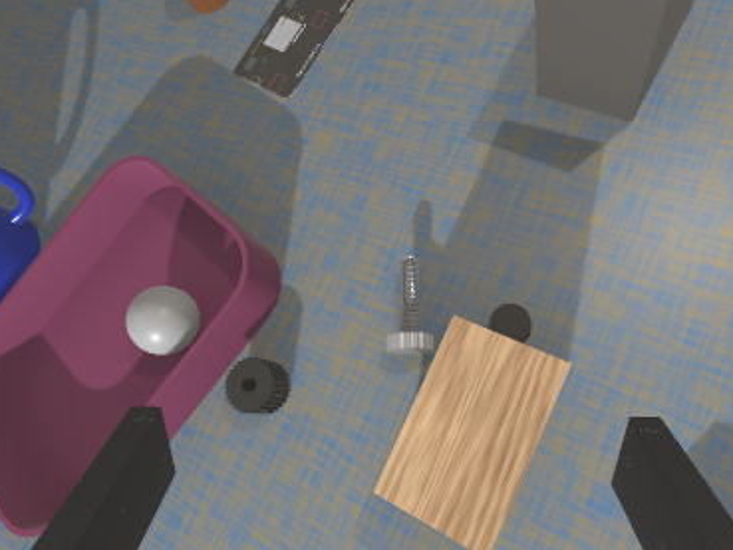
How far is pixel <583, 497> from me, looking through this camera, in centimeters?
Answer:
22.9 cm.
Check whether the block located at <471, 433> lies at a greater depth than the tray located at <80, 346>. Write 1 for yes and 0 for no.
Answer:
0
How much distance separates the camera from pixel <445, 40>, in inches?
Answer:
12.6 in.
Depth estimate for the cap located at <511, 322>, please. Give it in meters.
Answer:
0.250 m.
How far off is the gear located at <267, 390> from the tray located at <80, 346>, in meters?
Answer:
0.154 m.
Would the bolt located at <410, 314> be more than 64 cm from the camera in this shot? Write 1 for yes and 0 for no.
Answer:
0
